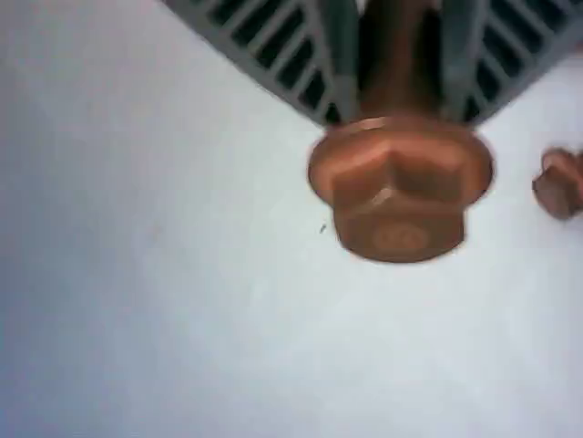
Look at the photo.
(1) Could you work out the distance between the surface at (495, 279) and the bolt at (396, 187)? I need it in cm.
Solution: I get 21 cm.
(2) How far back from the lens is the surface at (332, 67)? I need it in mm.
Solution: 67 mm or so.
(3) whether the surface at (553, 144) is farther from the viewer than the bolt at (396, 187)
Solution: Yes.
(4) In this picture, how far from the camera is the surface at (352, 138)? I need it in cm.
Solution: 7 cm or so.
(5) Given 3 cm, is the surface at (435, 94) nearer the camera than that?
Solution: No.
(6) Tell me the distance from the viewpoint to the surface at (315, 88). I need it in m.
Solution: Maybe 0.07 m.
